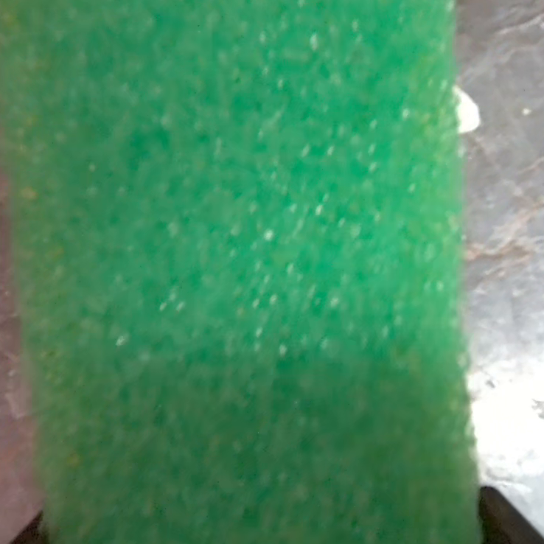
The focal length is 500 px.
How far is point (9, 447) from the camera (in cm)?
9.7
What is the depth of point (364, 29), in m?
0.088
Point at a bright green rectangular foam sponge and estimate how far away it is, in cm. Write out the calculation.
Pixel: (222, 74)
Opposite edges: (22, 330), (460, 290)
Size in the image = sqrt((460 - 22)^2 + (330 - 290)^2) = 440 px
Actual size: about 8.2 cm
Depth = focal length * actual size / size in the image = 500 * 8.2 / 440 = 9.3 cm
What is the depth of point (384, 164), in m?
0.090
